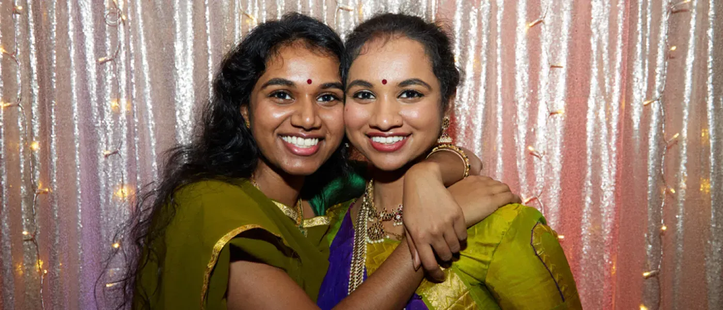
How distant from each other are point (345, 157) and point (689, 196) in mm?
1728

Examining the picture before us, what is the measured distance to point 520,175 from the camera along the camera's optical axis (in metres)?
2.62

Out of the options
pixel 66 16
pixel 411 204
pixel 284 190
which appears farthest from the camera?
pixel 66 16

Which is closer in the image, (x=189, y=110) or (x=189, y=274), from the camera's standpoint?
(x=189, y=274)

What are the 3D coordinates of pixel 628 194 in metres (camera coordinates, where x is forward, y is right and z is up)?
(2.59, 1.32, -0.20)

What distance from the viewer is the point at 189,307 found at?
1.47 metres

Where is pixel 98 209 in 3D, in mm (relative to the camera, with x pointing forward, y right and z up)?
(2588, -1298, -269)

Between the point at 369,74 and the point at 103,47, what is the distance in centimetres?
156

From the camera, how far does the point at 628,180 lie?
2586 mm

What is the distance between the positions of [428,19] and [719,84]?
1482mm

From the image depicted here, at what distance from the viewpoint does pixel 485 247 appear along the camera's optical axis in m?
1.53

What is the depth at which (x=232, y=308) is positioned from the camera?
1.55 m

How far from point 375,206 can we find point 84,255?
166cm

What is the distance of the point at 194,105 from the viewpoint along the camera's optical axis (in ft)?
8.34

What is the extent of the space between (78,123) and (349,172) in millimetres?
1367

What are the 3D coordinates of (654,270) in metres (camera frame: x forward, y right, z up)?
(2.61, 1.46, -0.58)

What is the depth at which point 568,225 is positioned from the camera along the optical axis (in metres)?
2.63

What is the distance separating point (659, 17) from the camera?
249 centimetres

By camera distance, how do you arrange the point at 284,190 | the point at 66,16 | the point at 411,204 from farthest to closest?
the point at 66,16 > the point at 284,190 > the point at 411,204

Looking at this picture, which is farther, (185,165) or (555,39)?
(555,39)

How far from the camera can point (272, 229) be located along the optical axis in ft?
5.16

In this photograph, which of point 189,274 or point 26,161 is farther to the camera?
point 26,161

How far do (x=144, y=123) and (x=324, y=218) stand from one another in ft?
3.71
